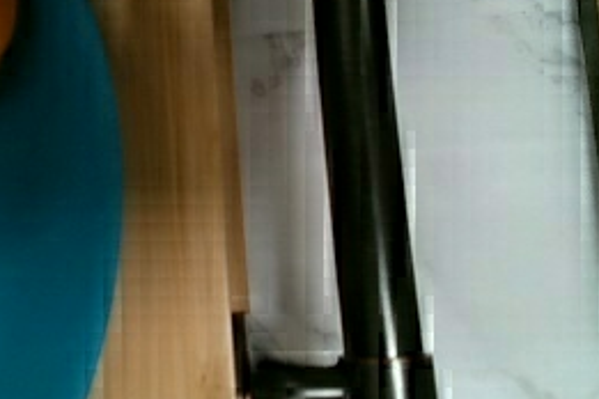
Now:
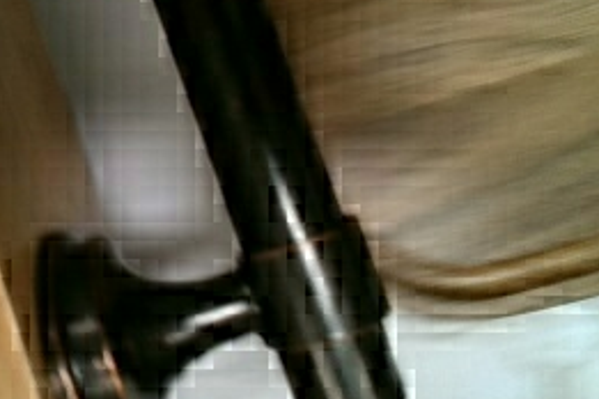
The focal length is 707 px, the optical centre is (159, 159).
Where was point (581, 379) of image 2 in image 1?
out of view
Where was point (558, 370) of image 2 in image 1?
out of view
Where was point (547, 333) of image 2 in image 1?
out of view
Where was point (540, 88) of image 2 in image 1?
out of view
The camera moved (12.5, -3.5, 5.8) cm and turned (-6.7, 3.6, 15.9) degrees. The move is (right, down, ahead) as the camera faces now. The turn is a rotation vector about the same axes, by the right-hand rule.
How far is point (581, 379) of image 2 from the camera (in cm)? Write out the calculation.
Match in image 1: out of view, so can't triangulate
Estimated depth ~ 21.3 cm
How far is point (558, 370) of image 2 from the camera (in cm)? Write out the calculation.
Match in image 1: out of view, so can't triangulate
Estimated depth ~ 21.3 cm
